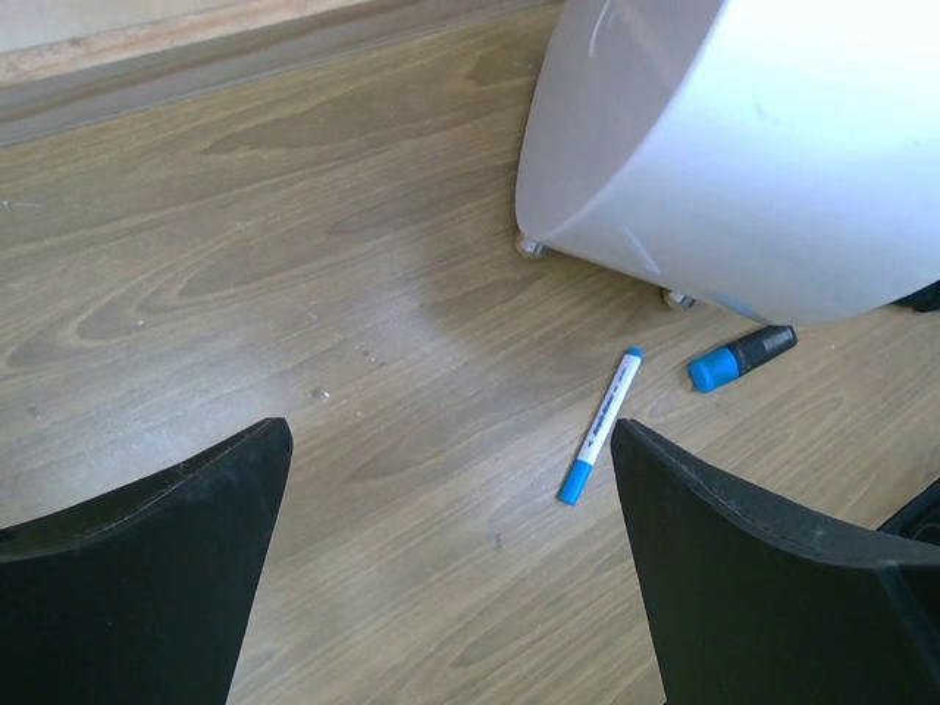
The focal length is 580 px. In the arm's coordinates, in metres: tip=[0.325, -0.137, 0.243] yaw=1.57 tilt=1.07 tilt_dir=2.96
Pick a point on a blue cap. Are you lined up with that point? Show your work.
Blue cap: at (714, 369)
Going straight down, the gripper lands at: (353, 446)
Gap right in the image ≈ 0.263 m
Gap up in the image ≈ 0.057 m
Image right, in the arm's axes = (cos(yaw), sin(yaw)) = (cos(1.57), sin(1.57)) = (0.001, 1.000)
Image up, in the arm's axes = (-sin(yaw), cos(yaw)) = (-1.000, 0.001)
Move = gap right · image right + gap up · image up = 0.263 · (0.001, 1.000) + 0.057 · (-1.000, 0.001) = (-0.057, 0.263) m
New position = tip + move = (0.325, -0.137) + (-0.057, 0.263) = (0.268, 0.126) m
Length of the move = √((-0.057)² + 0.263²) = 0.269 m
Lined up (within 0.02 m)? 0.269 ≥ 0.02, so no
